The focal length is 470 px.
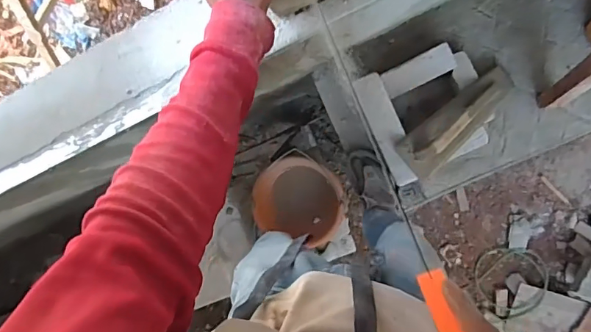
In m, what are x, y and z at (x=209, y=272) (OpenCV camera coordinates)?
(-0.281, 0.345, 1.522)

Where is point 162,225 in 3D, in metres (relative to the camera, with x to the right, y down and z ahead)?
(-0.092, 0.041, 0.324)

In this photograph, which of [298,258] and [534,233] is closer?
[298,258]

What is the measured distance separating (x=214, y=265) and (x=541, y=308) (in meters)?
1.607

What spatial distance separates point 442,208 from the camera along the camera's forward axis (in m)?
2.256

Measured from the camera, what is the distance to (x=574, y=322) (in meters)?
2.157

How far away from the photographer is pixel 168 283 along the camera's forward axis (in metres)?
0.319

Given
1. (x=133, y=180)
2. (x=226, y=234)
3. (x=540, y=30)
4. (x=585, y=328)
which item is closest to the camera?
(x=133, y=180)

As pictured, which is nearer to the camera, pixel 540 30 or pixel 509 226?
pixel 540 30

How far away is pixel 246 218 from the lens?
146.4cm

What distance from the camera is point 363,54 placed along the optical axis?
52.30 inches

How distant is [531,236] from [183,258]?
2.267 m

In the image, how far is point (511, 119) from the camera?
129.8cm

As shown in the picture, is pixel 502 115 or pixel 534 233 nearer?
pixel 502 115

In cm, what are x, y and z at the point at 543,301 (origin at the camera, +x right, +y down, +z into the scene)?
(116.0, 63.4, 218.9)

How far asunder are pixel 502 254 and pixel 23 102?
218.8cm

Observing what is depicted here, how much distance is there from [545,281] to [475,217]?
45.0cm

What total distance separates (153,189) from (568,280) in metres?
2.390

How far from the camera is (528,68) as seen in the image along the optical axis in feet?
4.150

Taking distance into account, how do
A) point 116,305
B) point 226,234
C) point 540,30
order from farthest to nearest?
point 226,234, point 540,30, point 116,305

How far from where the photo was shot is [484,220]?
225.4 centimetres

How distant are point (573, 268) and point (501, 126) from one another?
1306 mm

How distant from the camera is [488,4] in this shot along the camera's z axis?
1282 mm
